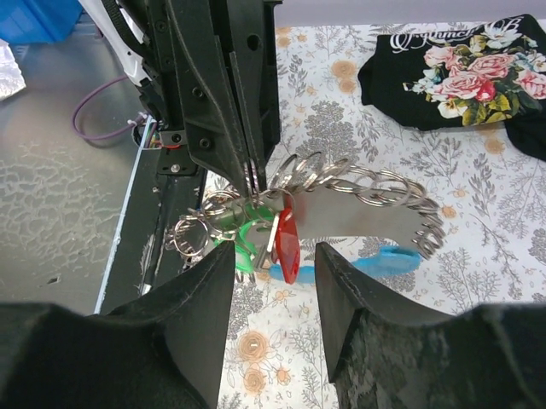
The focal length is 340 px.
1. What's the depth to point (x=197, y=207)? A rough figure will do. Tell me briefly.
Roughly 55 cm from the viewpoint.
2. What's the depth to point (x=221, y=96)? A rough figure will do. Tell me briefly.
Roughly 16 cm from the viewpoint.
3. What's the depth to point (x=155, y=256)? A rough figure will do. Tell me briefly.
Roughly 52 cm from the viewpoint.
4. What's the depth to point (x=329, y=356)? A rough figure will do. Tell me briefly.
Roughly 11 cm from the viewpoint.
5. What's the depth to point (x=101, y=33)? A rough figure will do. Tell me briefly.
Roughly 74 cm from the viewpoint.
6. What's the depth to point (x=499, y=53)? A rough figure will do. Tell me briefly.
Roughly 55 cm from the viewpoint.
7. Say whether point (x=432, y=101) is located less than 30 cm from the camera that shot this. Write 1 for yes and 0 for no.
0
